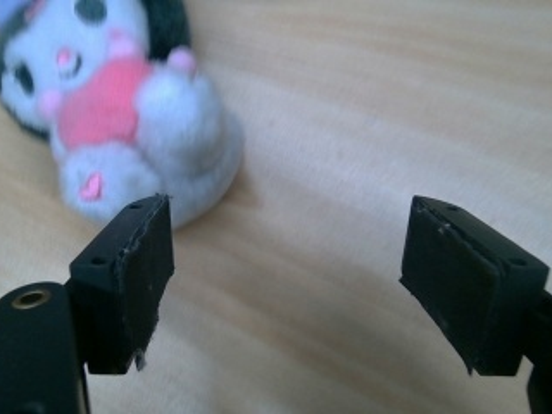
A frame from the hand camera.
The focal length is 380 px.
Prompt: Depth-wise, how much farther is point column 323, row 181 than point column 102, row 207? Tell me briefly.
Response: 4.3 cm behind.

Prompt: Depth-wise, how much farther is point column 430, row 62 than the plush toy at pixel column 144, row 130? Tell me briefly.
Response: 5.7 cm behind.

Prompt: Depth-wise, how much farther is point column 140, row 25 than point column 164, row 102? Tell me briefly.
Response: 2.2 cm behind.

